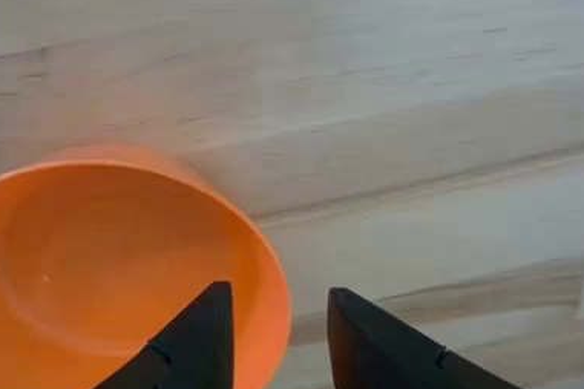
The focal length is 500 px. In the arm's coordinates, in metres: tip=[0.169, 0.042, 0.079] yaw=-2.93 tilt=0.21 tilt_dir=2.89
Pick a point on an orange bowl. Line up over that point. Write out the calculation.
Orange bowl: at (85, 300)
Where the gripper would land: (225, 174)
Gap right in the picture ≈ -0.059 m
Gap up in the picture ≈ -0.050 m
Picture right, in the arm's axes = (cos(yaw), sin(yaw)) = (cos(-2.93), sin(-2.93)) = (-0.978, -0.210)
Picture up, in the arm's axes = (-sin(yaw), cos(yaw)) = (0.210, -0.978)
Move = gap right · picture right + gap up · picture up = -0.059 · (-0.978, -0.210) + (-0.050) · (0.210, -0.978) = (0.047, 0.061) m
Target = tip + move = (0.169, 0.042) + (0.047, 0.061) = (0.216, 0.103) m
Distance to move = √(0.047² + 0.061²) = 0.077 m
Already lined up (within 0.02 m)? 0.077 ≥ 0.02, so no
